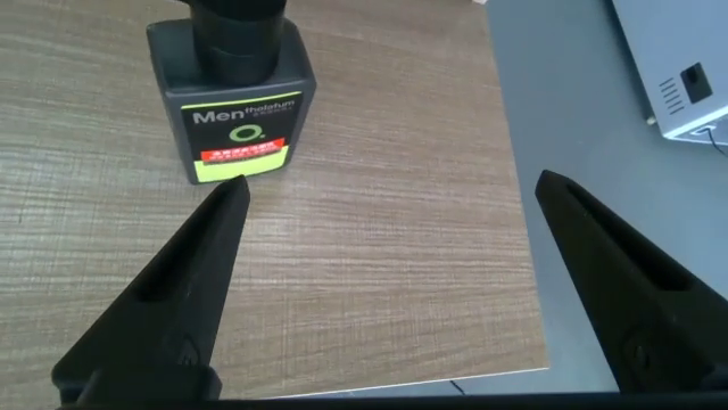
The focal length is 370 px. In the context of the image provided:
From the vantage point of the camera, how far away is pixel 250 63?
162 millimetres

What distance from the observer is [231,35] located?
0.146 metres

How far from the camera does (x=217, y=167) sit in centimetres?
22.7

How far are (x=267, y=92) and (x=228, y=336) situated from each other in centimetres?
14.0

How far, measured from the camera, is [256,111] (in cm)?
19.1

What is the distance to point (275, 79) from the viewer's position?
181 mm

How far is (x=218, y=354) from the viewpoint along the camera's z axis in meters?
0.211

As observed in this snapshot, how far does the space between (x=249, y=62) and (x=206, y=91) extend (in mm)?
24

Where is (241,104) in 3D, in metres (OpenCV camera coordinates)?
(-0.059, -0.049, 0.182)

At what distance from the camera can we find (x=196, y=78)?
165 millimetres

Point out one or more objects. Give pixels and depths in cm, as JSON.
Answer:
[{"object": "dark bottle", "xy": [234, 108], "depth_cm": 18.2}]

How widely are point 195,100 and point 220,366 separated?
0.145 meters

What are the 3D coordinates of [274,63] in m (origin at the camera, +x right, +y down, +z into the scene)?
(-0.042, -0.067, 0.176)

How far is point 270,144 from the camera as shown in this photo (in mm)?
225
